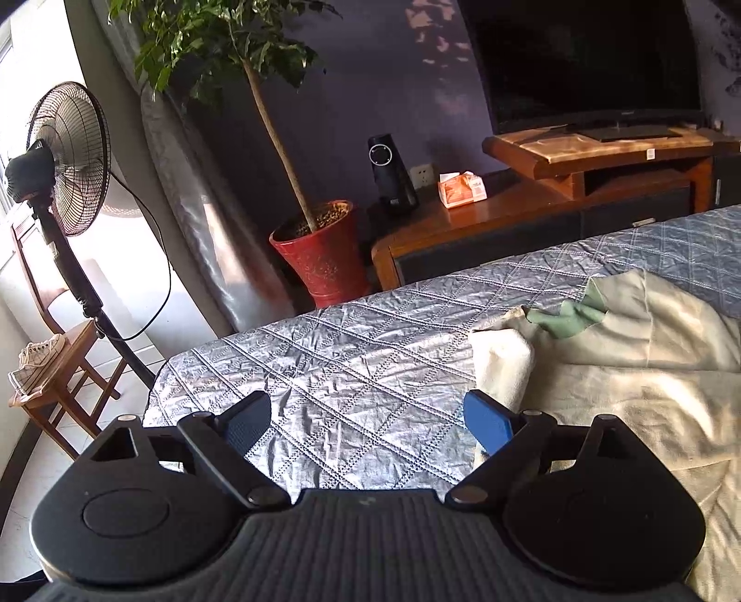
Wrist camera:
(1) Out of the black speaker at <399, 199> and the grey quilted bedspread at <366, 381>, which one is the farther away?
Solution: the black speaker
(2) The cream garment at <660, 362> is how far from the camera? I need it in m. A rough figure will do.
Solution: around 0.23 metres
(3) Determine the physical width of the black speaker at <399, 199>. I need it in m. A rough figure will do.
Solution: around 0.10 metres
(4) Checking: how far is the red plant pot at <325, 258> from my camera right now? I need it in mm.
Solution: around 861 millimetres
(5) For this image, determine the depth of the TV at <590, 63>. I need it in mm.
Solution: around 660 millimetres
